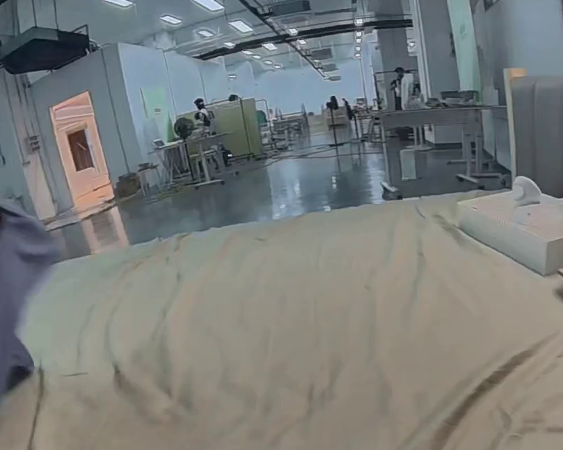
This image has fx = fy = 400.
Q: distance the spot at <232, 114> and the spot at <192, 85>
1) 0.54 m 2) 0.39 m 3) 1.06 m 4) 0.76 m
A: 3)
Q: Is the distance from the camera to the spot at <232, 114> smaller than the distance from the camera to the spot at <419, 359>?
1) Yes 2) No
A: 2)
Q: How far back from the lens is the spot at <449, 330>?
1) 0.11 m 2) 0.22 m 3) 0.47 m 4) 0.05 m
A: 3)
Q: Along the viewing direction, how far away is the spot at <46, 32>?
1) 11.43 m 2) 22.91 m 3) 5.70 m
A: 3)
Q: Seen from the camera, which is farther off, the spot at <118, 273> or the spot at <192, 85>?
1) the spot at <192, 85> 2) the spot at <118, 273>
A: 1)
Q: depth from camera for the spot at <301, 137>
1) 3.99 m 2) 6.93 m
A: 2)
